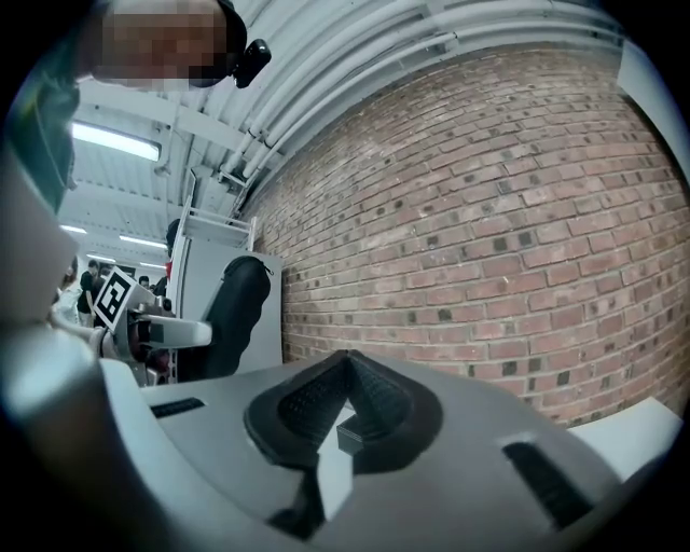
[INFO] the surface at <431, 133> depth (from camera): 20 inches
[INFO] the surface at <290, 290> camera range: 37 inches
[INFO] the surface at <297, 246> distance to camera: 38 inches
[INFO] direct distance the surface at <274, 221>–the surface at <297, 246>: 19 inches
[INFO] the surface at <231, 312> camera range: 6 inches
